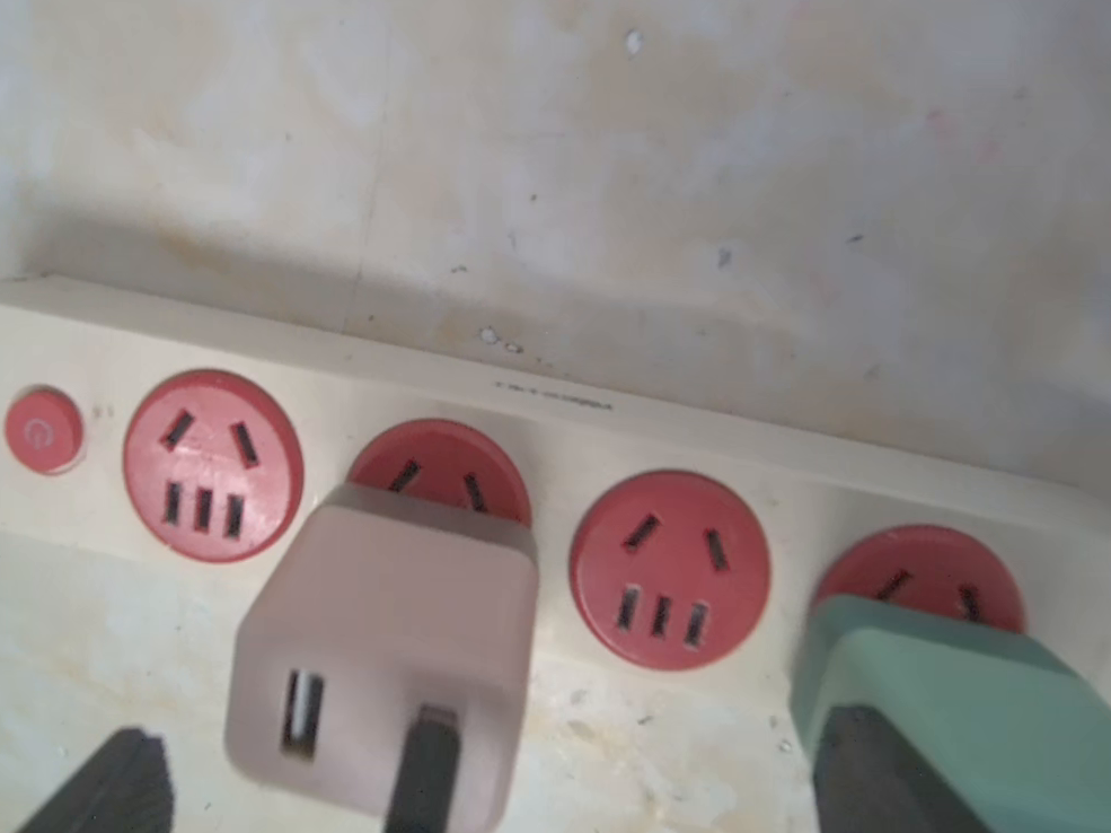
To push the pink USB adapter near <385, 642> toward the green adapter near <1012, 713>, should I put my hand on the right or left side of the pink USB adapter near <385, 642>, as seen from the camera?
left
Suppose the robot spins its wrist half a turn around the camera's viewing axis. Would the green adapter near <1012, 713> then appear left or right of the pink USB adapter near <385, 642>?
left
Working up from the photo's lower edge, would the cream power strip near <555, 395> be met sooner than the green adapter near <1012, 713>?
no
